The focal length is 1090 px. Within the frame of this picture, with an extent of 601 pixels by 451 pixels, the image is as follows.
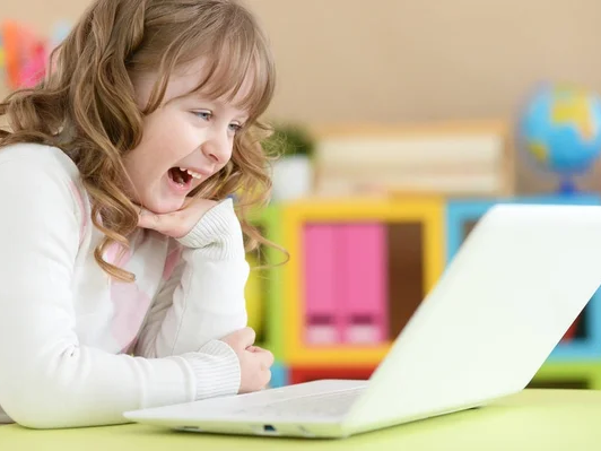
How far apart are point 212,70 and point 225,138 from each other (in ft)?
0.26

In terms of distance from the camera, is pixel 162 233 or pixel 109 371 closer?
pixel 109 371

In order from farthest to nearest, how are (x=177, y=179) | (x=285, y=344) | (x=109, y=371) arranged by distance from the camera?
(x=285, y=344), (x=177, y=179), (x=109, y=371)

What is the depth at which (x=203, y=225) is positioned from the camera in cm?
119

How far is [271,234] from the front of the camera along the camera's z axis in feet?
8.96

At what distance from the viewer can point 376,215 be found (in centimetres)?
272

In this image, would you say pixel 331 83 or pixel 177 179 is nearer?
pixel 177 179

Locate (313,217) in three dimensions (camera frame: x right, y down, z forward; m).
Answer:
(0.03, -0.02, 2.72)

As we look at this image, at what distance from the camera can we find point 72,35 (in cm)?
117

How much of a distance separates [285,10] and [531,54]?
70 centimetres

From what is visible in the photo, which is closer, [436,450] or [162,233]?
[436,450]

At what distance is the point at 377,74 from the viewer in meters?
3.07

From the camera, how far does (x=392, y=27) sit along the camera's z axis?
3064 millimetres

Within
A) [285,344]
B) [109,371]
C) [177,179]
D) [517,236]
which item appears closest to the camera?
[517,236]

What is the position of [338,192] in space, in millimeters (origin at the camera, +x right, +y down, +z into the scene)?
(98, -85, 2814)

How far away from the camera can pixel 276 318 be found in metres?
2.70

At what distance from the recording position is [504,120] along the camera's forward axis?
9.58ft

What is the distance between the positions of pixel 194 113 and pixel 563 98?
1.76 meters

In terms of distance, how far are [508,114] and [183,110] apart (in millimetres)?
1998

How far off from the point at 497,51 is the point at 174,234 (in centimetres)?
201

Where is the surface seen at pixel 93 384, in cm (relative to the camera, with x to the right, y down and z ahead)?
(-18, 14, 95)

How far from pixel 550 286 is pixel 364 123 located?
7.15 ft

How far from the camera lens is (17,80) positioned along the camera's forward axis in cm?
295
